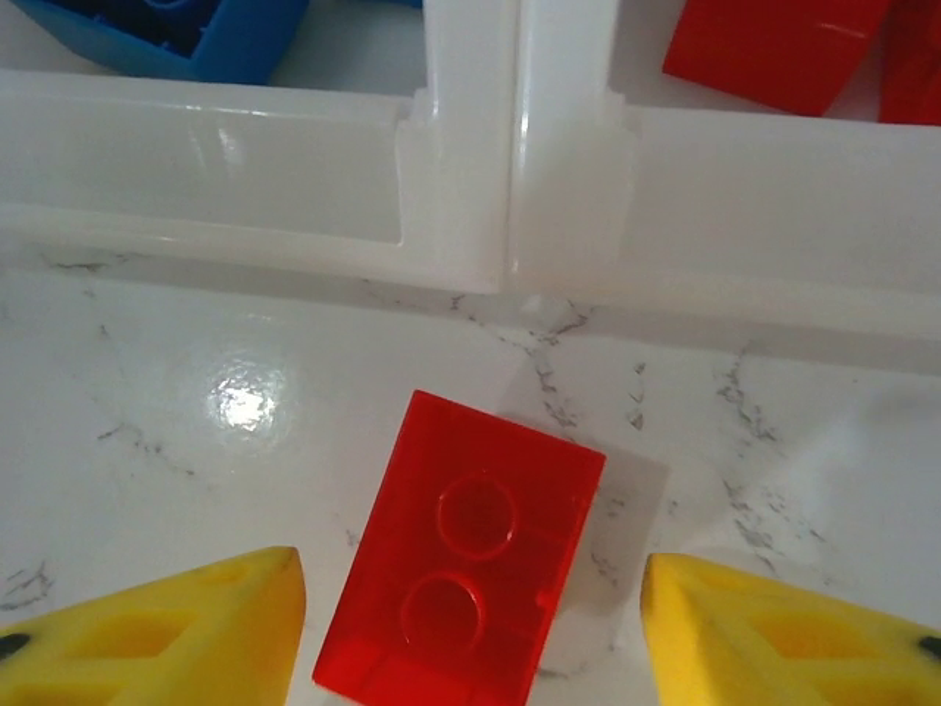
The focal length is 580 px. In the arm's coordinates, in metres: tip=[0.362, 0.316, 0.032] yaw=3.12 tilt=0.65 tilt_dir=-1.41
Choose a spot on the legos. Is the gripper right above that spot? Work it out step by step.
Legos: pixel (471, 581)
Going straight down, the gripper lands at: (473, 581)
Gap right in the image ≈ 0.000 m
Gap up in the image ≈ 0.001 m
Image right, in the arm's axes = (cos(yaw), sin(yaw)) = (cos(3.12), sin(3.12)) = (-1.000, 0.022)
Image up, in the arm's axes = (-sin(yaw), cos(yaw)) = (-0.022, -1.000)
Move = gap right × image right + gap up × image up = 0.000 × (-1.000, 0.022) + 0.001 × (-0.022, -1.000) = (0.000, -0.001) m
Target = tip + move = (0.362, 0.316) + (0.000, -0.001) = (0.362, 0.315) m
Length of the move = √(0.000² + (-0.001)²) = 0.001 m
Lined up (within 0.02 m)? 0.001 < 0.02, so yes
